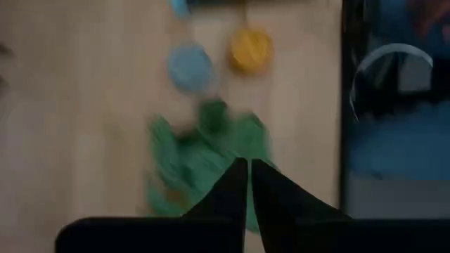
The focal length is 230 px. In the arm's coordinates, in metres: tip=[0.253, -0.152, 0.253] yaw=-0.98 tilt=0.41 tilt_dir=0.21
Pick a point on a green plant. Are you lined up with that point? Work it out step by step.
Green plant: pixel (204, 154)
Where the gripper would land: (209, 145)
Offset right in the image ≈ -0.006 m
Offset up in the image ≈ -0.013 m
Image right, in the arm's axes = (cos(yaw), sin(yaw)) = (cos(-0.98), sin(-0.98)) = (0.557, -0.830)
Image up, in the arm's axes = (-sin(yaw), cos(yaw)) = (0.830, 0.557)
Move = offset right · image right + offset up · image up = -0.006 · (0.557, -0.830) + (-0.013) · (0.830, 0.557) = (-0.014, -0.002) m
New position = tip + move = (0.253, -0.152) + (-0.014, -0.002) = (0.239, -0.154) m
Distance to move = √((-0.014)² + (-0.002)²) = 0.014 m
Lined up (within 0.02 m)? 0.014 < 0.02, so yes
